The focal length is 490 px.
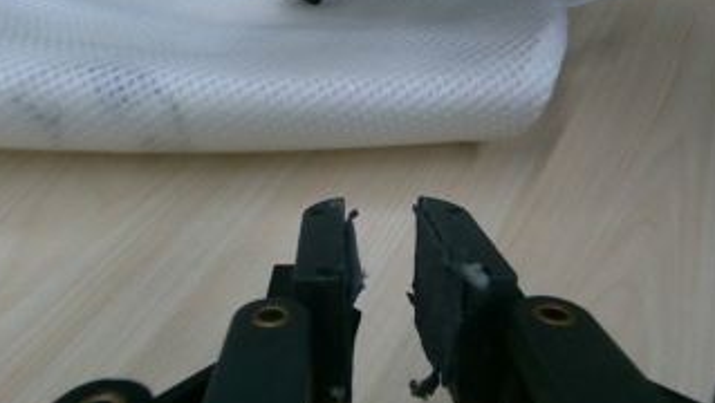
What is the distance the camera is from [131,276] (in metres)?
0.170

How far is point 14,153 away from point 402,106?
163 millimetres

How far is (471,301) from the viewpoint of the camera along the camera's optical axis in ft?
0.229

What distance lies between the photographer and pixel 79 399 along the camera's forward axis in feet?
0.189

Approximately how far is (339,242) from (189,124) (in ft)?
0.394

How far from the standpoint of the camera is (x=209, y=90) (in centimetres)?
17.7

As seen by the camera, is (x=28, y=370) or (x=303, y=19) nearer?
(x=28, y=370)

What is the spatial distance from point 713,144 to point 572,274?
3.70 inches

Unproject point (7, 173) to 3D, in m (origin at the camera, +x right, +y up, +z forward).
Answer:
(-0.143, 0.011, 0.193)

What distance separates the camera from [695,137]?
0.209m

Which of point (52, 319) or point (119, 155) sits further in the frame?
point (119, 155)

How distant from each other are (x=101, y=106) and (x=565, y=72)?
7.94 inches

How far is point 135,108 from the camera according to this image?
0.177m

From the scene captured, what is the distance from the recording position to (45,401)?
14.6cm

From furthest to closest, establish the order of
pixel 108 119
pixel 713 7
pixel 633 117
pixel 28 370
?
pixel 713 7 > pixel 633 117 > pixel 108 119 > pixel 28 370

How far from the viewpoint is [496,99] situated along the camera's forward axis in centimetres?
19.1

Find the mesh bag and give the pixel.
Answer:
(207,59)

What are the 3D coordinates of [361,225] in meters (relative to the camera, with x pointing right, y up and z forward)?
(0.002, -0.009, 0.184)
